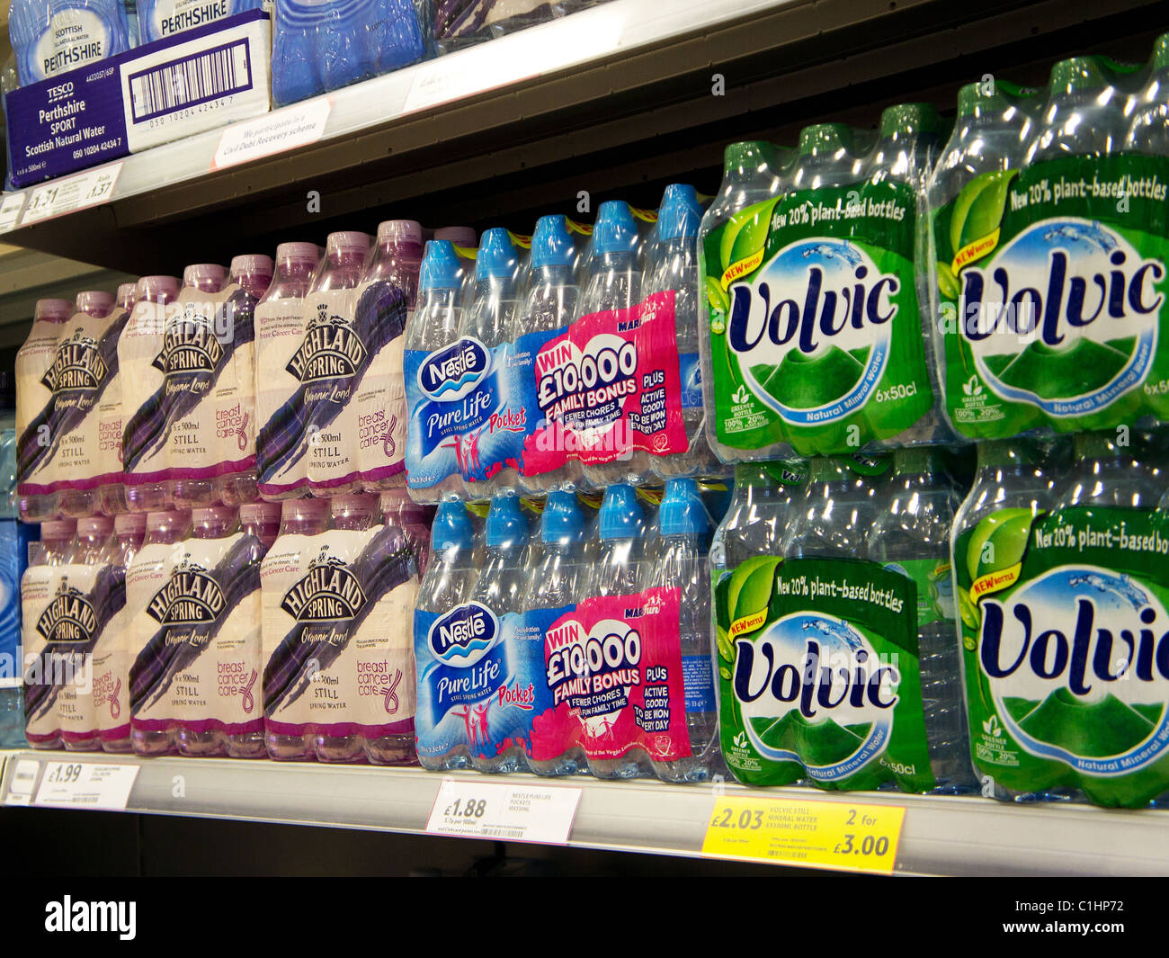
The volvic water pack at pixel column 819, row 294 appears at a camera distance of 116.2 cm.
The price tag strip at pixel column 806, row 833 appears at a camera distance of 110.6 cm.
The clear plastic bottle at pixel column 996, row 495 appears at a camera distance of 110.8 cm.
The plastic water bottle at pixel column 935, row 611 appears at a camera distance of 113.0 cm.
The white price tag at pixel column 504, row 812 appears at a camera distance of 123.2 cm.
The point at column 685, row 330 appears at a camera distance of 128.4 cm.
Comparing the point at column 441, row 168 and the point at column 1046, row 228, the more distant object is the point at column 441, row 168.
